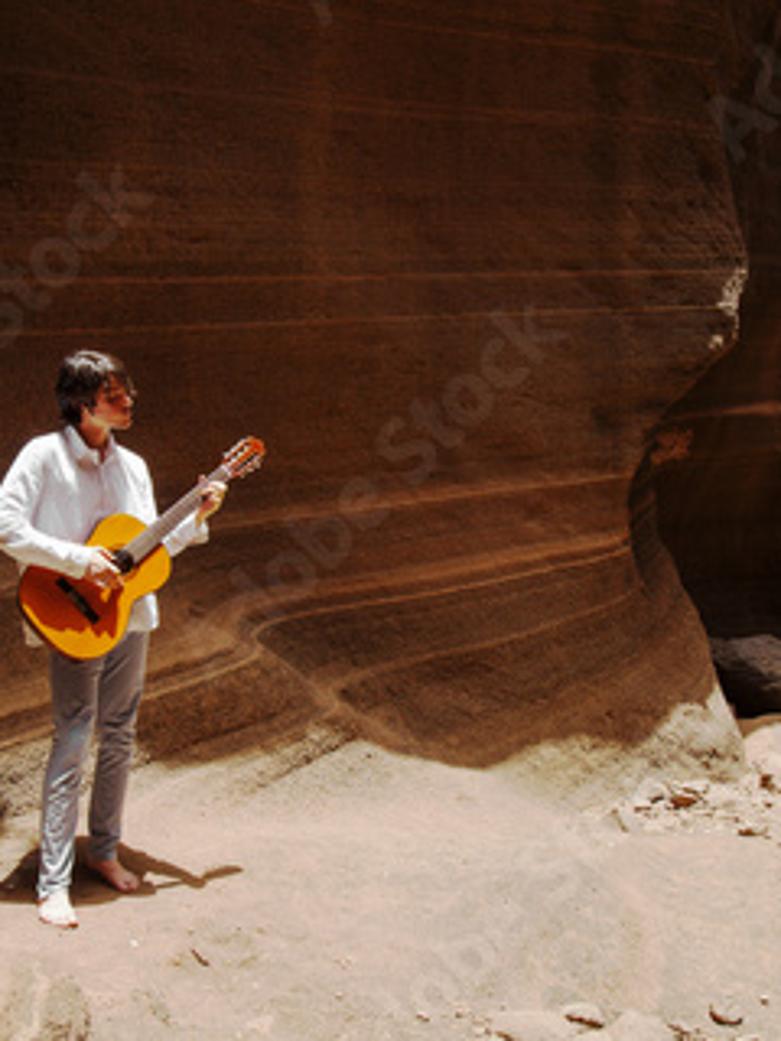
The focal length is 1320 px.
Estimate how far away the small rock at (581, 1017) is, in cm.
328.7
